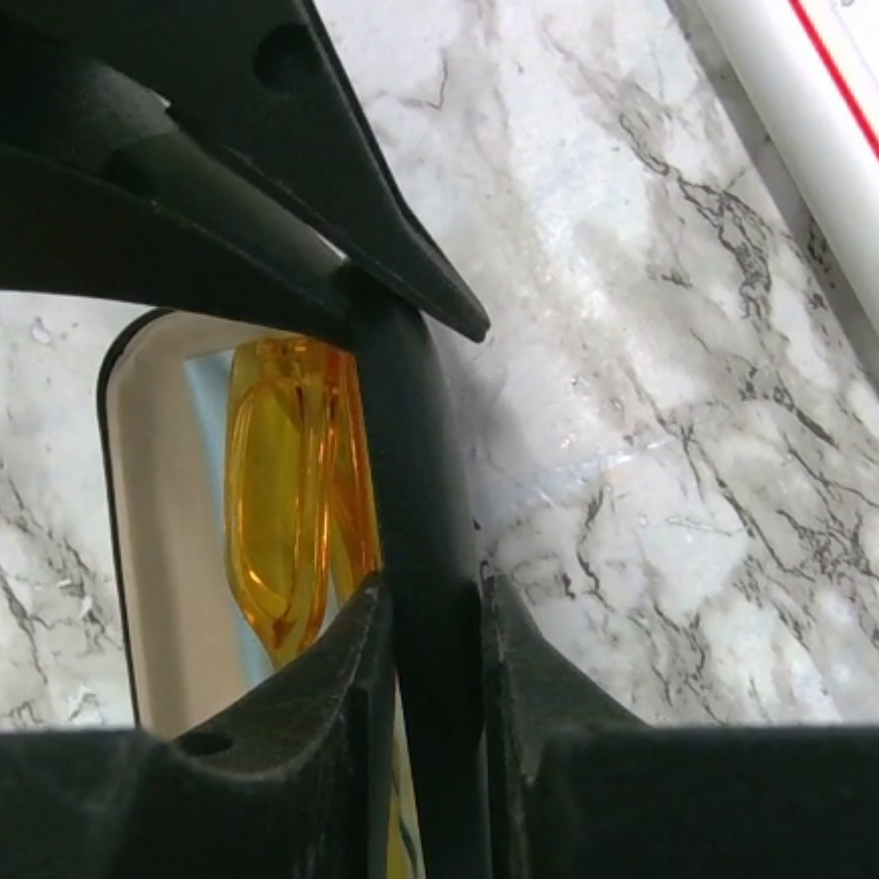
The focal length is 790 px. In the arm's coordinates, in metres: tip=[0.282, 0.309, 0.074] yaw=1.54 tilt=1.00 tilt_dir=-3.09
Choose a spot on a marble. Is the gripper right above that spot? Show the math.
Marble: pixel (720, 509)
Going straight down, the gripper lands at: (451, 593)
Error right in the image ~ 0.058 m
Error up in the image ~ 0.020 m
Image right, in the arm's axes = (cos(yaw), sin(yaw)) = (cos(1.54), sin(1.54)) = (0.031, 1.000)
Image up, in the arm's axes = (-sin(yaw), cos(yaw)) = (-1.000, 0.031)
Move = error right * image right + error up * image up = 0.058 * (0.031, 1.000) + 0.020 * (-1.000, 0.031) = (-0.018, 0.059) m
Target = tip + move = (0.282, 0.309) + (-0.018, 0.059) = (0.264, 0.368) m
Distance to move = sqrt((-0.018)**2 + 0.059**2) = 0.062 m
Lined up (within 0.02 m)? 0.062 >= 0.02, so no
